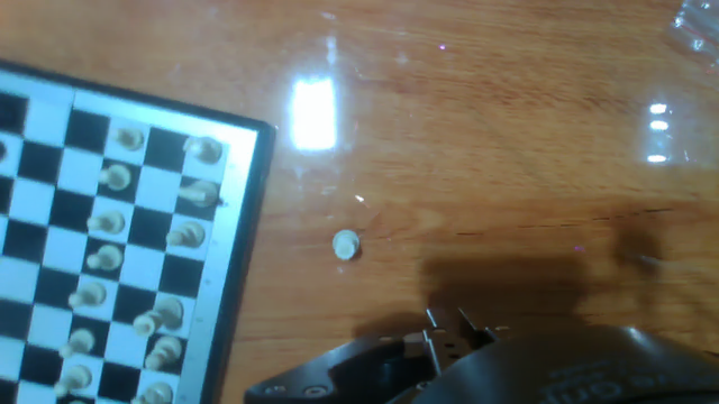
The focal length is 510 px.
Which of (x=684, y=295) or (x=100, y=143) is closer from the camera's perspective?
(x=100, y=143)

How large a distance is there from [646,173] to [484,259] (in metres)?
0.109

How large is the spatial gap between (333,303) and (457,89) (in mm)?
148

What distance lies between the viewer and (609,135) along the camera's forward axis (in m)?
0.304

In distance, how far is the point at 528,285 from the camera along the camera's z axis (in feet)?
1.004

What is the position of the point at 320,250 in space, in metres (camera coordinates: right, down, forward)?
(-0.028, 0.028, 0.305)

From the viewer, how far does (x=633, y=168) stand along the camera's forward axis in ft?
0.998

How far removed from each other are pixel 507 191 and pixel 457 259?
51 mm

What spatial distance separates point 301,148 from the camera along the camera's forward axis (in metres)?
0.302

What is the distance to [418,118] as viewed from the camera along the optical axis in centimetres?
30.2

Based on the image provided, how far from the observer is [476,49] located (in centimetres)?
30.1

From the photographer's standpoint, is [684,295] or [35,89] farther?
[684,295]

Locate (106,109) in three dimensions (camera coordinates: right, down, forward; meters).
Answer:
(-0.146, -0.053, 0.286)

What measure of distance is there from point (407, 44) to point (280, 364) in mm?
206

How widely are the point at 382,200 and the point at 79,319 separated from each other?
0.187 meters

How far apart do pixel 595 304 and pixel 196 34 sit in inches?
11.29

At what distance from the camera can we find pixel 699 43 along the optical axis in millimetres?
302

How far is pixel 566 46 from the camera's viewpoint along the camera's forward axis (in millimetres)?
302

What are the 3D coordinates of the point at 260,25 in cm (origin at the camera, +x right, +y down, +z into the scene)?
(-6.2, -10.5, 29.9)

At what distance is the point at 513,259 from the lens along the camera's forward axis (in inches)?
12.03
